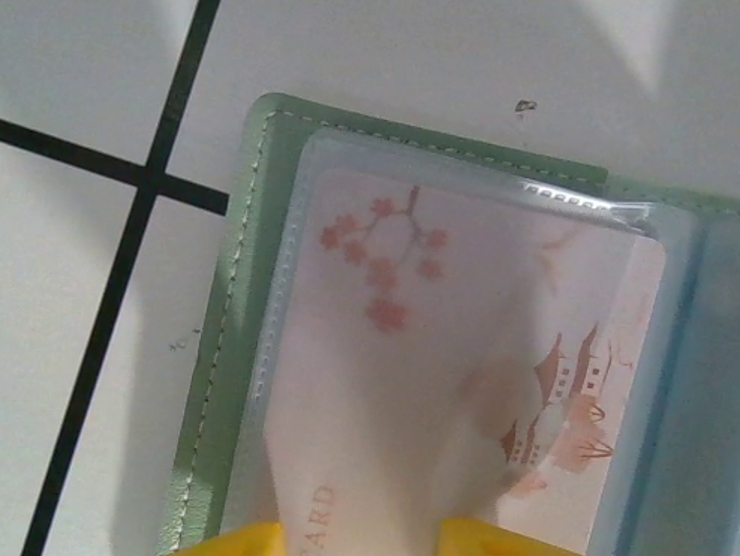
1. In which horizontal direction must the card holder seen at (217, 342) be translated to be centred in the frame?
right
2. Can you say whether the white credit card seen at (468, 313) must move left to come in line with the gripper, which is not moving? Return a boolean.
true
3. Should the gripper move up or down in the image if it needs to get away from the card holder seen at (217, 342)?
down
